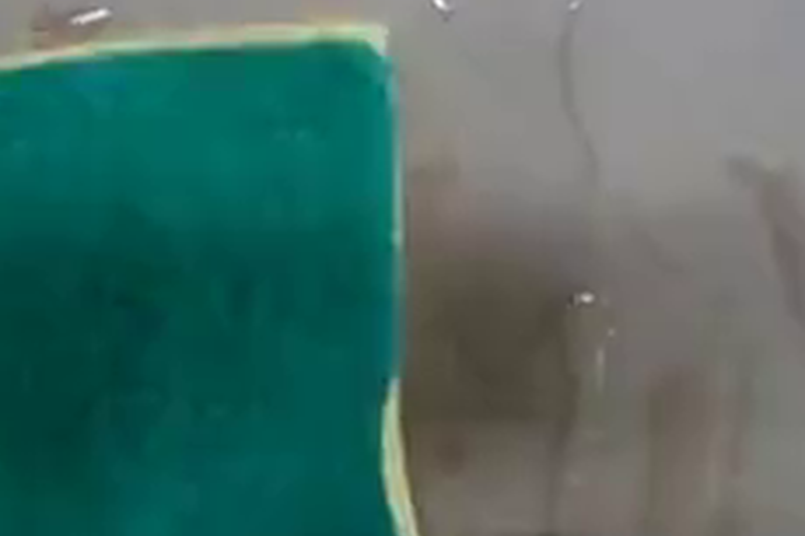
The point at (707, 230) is 0.00 metres above the table.
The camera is 0.17 metres above the table.
